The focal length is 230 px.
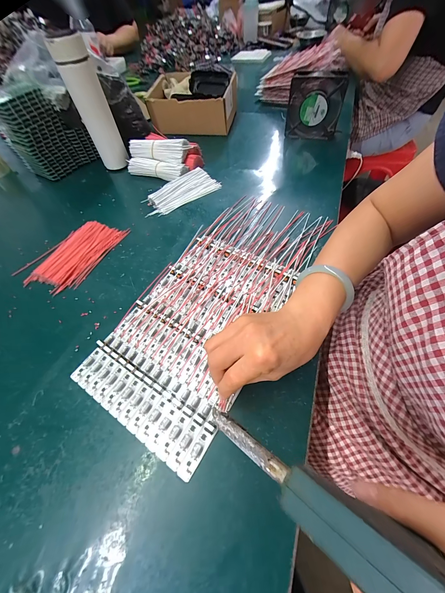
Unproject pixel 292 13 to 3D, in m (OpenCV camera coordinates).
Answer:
(0.391, -1.582, 1.284)

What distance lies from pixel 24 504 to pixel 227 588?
0.680 feet

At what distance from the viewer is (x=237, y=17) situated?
1.138 m

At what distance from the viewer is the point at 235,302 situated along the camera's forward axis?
32.4 cm

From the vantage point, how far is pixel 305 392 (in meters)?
0.267

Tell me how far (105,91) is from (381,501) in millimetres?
779

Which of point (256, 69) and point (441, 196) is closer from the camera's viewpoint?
point (441, 196)

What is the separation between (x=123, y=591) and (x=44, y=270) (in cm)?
40.8

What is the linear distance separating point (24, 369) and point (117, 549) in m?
0.232

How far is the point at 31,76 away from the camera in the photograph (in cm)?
47.7

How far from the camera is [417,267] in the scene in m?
0.191

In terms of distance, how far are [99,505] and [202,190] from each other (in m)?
0.522

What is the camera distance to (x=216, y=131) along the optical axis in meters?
0.629

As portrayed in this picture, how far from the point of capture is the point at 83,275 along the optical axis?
0.389 metres

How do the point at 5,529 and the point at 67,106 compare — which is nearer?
the point at 5,529

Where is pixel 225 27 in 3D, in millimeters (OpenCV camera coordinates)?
(15, -1319, 1124)

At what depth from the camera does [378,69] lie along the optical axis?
71.6 centimetres

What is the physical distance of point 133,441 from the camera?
0.825 ft

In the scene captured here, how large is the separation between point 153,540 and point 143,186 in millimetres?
601

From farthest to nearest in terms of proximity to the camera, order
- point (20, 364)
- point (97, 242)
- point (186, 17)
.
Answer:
point (186, 17) → point (97, 242) → point (20, 364)

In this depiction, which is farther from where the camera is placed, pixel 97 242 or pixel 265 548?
pixel 97 242

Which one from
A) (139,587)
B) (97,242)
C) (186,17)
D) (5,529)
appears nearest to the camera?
(139,587)

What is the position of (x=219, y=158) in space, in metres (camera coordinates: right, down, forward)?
(-0.007, -0.343, 0.568)
